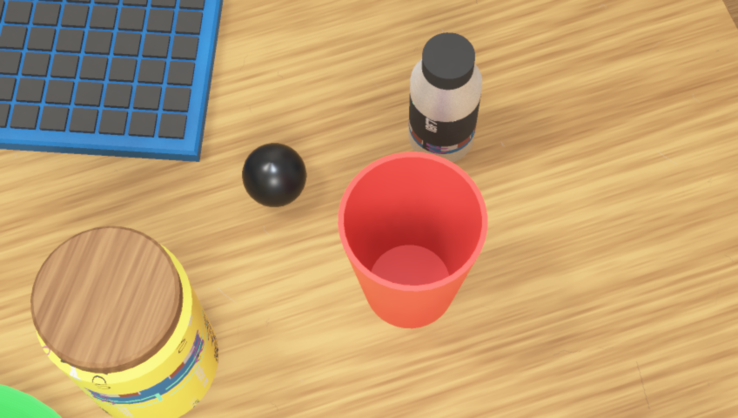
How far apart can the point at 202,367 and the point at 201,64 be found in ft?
0.69

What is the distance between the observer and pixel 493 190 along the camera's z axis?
2.391 feet

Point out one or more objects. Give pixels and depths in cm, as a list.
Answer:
- ball (274, 175): 69.4 cm
- bottle (445, 97): 66.3 cm

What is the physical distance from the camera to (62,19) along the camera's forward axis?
2.500ft

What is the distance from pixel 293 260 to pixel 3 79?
22.4 centimetres

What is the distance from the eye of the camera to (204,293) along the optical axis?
0.71m

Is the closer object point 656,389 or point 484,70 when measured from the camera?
point 656,389

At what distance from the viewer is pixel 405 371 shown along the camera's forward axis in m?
0.69

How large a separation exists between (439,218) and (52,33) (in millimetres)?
290

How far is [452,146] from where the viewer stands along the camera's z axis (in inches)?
28.10

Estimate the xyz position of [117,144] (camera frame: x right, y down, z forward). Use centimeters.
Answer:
(-15.8, -4.1, 73.0)

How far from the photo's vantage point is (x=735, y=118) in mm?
745

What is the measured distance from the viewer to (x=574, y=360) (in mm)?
686

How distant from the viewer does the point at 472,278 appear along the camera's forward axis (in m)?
0.71

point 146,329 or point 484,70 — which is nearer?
point 146,329

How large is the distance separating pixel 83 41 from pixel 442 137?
0.25 meters

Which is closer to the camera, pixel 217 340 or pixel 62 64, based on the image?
pixel 217 340

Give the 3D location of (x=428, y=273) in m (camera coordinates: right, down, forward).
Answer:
(0.036, 0.039, 0.704)
